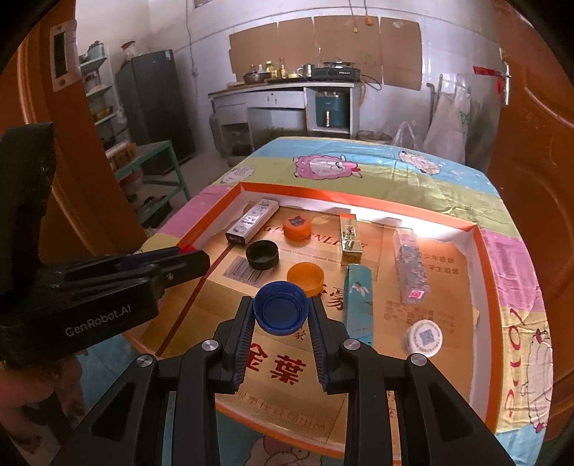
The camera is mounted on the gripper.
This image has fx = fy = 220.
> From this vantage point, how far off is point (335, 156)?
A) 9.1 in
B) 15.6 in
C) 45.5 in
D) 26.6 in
B)
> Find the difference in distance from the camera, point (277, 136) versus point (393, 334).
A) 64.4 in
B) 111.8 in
A)
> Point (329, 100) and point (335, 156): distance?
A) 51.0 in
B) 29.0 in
A)
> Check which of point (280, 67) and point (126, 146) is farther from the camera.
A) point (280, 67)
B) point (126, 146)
A)
